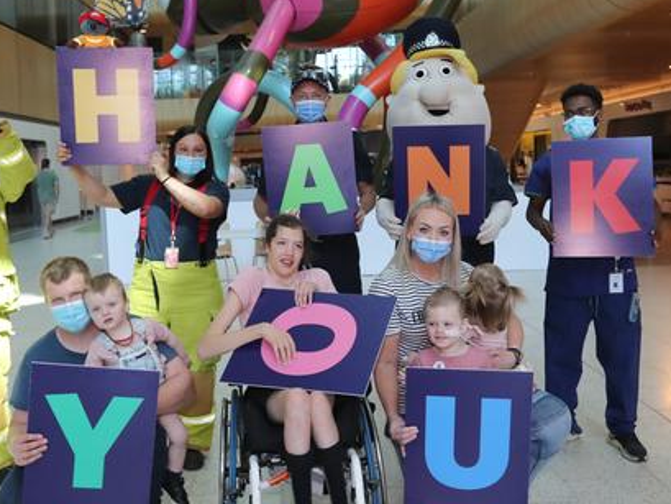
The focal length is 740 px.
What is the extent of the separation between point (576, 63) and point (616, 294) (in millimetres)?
7839

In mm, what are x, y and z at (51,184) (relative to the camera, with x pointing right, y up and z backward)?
(-4899, 1161, -12593)

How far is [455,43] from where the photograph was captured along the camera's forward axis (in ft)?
10.8

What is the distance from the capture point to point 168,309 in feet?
8.91

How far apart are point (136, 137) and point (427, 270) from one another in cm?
106

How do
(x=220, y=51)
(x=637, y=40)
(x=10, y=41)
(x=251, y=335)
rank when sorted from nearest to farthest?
(x=251, y=335) → (x=637, y=40) → (x=10, y=41) → (x=220, y=51)

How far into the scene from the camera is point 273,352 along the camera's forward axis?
81.3 inches

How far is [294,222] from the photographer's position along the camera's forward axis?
2296 millimetres

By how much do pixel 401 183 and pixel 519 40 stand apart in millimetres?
6482

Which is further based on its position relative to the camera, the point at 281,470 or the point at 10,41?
the point at 10,41

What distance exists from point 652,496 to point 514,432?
91cm

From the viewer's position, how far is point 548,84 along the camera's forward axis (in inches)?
515

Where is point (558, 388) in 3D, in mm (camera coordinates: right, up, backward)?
(883, -541, -3000)

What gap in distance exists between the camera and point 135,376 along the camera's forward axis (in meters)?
1.91

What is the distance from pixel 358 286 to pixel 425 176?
0.64m

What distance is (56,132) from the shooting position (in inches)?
643

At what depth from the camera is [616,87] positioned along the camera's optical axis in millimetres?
14115

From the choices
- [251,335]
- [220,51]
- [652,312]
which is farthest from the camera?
[220,51]

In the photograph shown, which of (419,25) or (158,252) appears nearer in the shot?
(158,252)

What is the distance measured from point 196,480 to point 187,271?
0.78 m

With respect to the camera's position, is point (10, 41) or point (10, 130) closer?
point (10, 130)

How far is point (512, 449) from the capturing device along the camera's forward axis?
201 centimetres

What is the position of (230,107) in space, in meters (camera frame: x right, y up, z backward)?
(-0.84, 1.15, -5.91)
